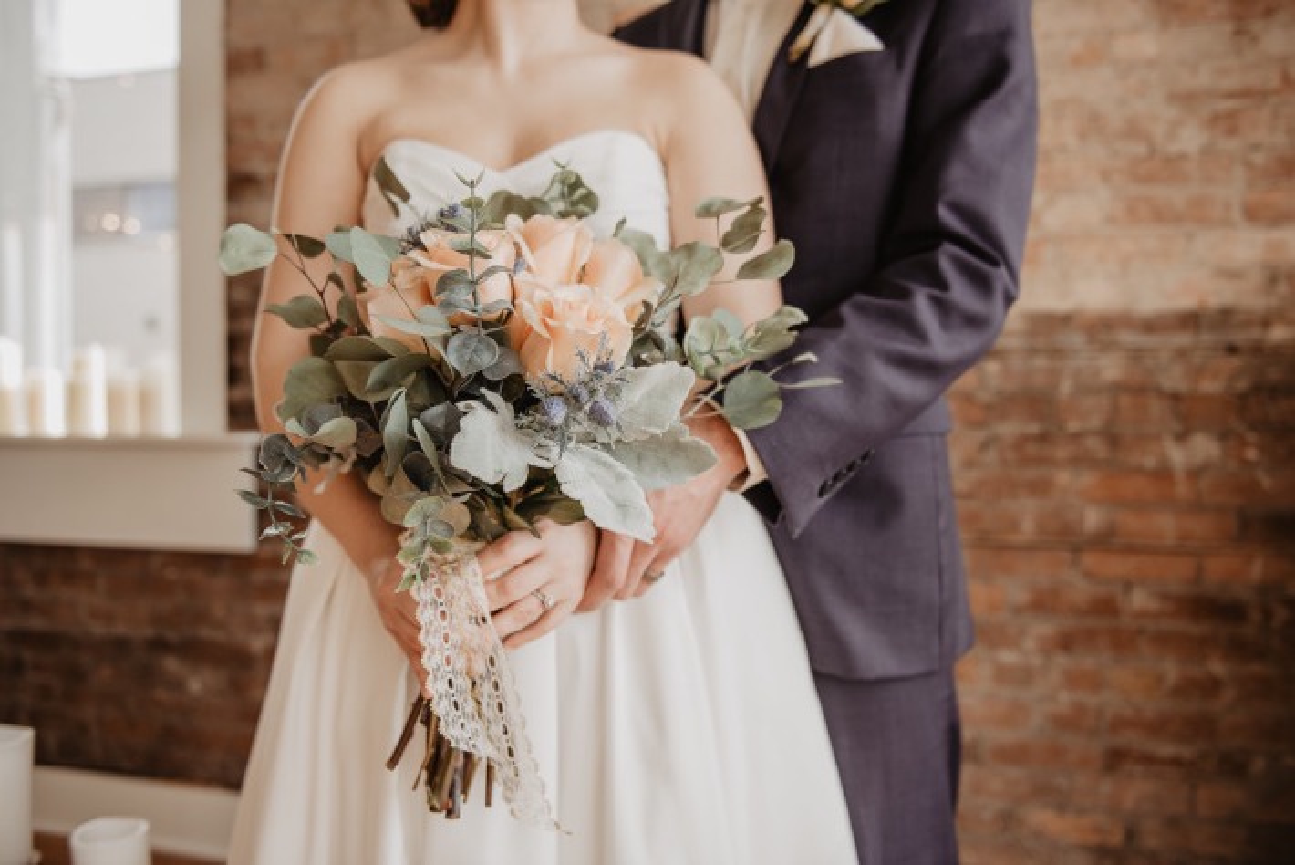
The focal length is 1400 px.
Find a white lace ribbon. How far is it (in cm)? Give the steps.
Position in the image: (478, 685)
Edge pixels: (435, 564), (533, 823)
Size in the image = √((533 − 435)² + (823 − 564)²) = 277 px
Physical size ≈ 20.3 cm
Depth = focal length × physical size ÷ size in the image = 1400 × 20.3 ÷ 277 = 102.6 cm
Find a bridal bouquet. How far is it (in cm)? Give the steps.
Position in the image: (500, 409)
Edge pixels: (391, 765), (588, 190)
Size in the image = √((588 − 391)² + (765 − 190)²) = 608 px
Physical size ≈ 43.2 cm
Depth = focal length × physical size ÷ size in the image = 1400 × 43.2 ÷ 608 = 99.5 cm
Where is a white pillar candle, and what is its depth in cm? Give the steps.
Position in the image: (88, 393)
Edge pixels: (86, 437), (90, 345)
Size in the image = √((90 − 86)² + (437 − 345)²) = 92 px
Physical size ≈ 16.5 cm
Depth = focal length × physical size ÷ size in the image = 1400 × 16.5 ÷ 92 = 251.1 cm
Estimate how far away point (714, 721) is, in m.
1.153
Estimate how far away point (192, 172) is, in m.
2.480
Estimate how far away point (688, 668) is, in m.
1.146
